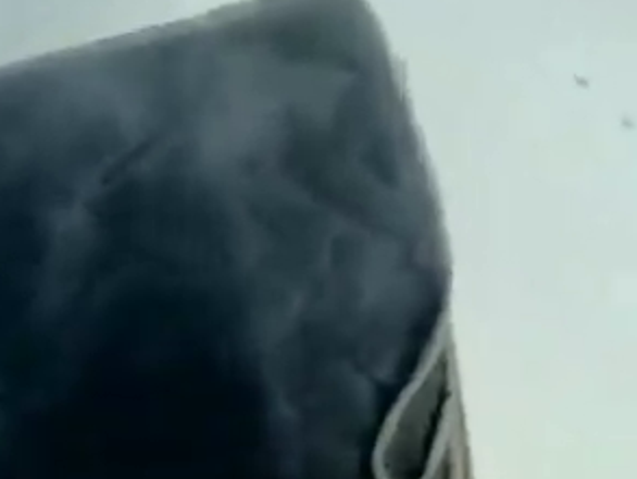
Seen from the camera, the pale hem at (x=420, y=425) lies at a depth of 0.110 metres.
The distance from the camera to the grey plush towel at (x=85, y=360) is 0.109 metres.
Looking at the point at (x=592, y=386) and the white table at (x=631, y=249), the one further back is the white table at (x=631, y=249).
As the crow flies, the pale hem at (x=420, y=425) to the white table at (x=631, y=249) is 0.131 metres.
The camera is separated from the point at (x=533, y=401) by 0.130 metres.
